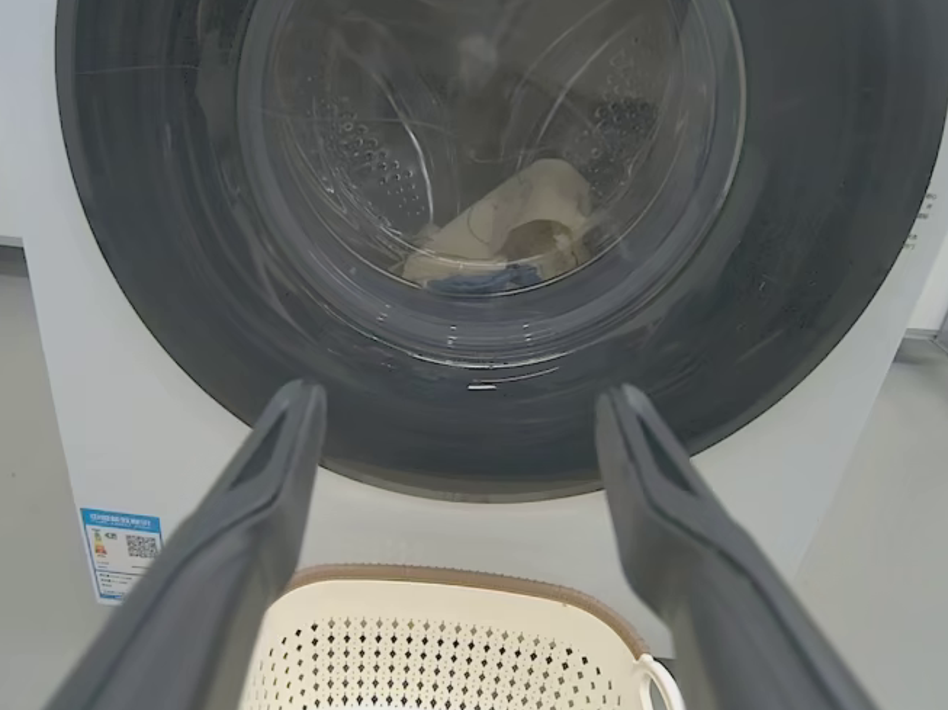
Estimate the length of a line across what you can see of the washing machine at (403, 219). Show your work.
True span ≈ 53.5 cm
Endpoints: (26, 219), (916, 219)
Apparent span = 916 - 26 = 890 px
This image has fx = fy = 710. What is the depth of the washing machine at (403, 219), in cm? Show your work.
Depth = focal length * true span / apparent span = 710 * 53.5 / 890 = 42.7 cm
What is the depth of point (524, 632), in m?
0.547
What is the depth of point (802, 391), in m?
0.487
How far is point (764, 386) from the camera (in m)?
0.443
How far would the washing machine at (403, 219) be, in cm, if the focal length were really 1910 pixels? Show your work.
Depth = focal length * true span / apparent span = 1910 * 53.5 / 890 = 114.8 cm
